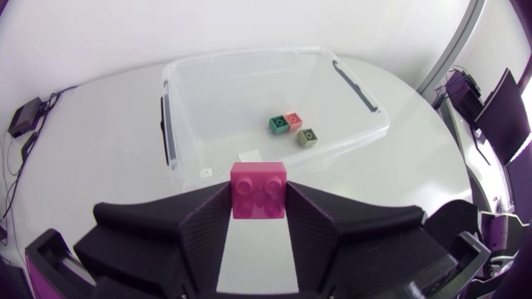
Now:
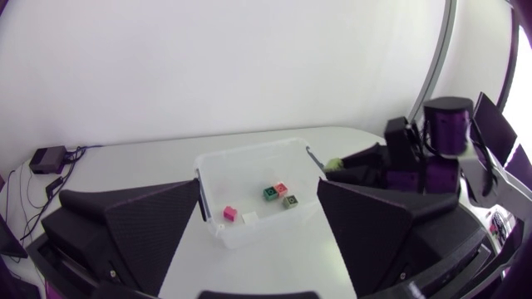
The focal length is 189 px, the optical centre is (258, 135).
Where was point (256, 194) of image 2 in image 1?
[259, 125]
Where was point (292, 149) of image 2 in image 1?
[312, 61]
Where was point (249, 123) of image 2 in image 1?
[252, 40]
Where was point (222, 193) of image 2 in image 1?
[210, 120]
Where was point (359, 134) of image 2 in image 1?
[381, 72]
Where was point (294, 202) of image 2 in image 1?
[312, 138]
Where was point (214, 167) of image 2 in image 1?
[196, 79]
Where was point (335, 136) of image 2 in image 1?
[356, 68]
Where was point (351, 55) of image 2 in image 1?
out of view
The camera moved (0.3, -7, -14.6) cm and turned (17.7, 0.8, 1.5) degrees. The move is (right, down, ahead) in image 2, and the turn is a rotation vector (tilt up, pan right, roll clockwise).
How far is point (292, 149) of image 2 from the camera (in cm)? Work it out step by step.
Same point in image 1: (312, 61)
Lens distortion: too large to triangulate
Estimated depth ≈ 49.3 cm
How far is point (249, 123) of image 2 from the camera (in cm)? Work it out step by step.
Same point in image 1: (252, 40)
Lens distortion: too large to triangulate
Estimated depth ≈ 75.0 cm
